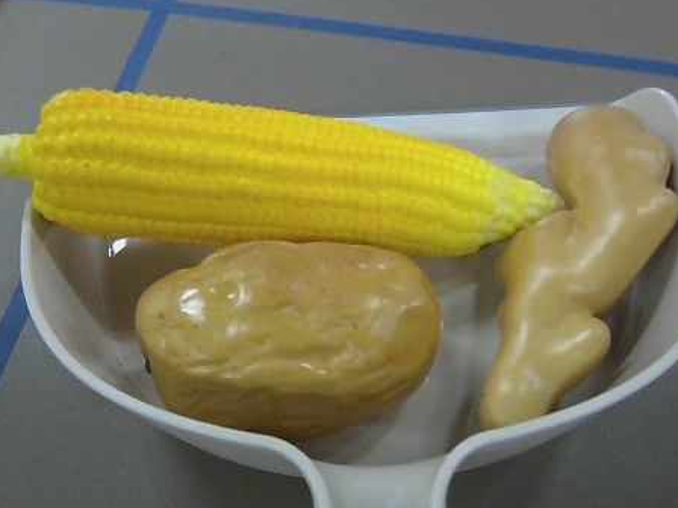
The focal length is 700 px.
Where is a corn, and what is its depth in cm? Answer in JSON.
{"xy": [133, 165], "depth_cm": 21.2}
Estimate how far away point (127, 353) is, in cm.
23.3
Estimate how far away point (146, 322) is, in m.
0.20
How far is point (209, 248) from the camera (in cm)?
24.8
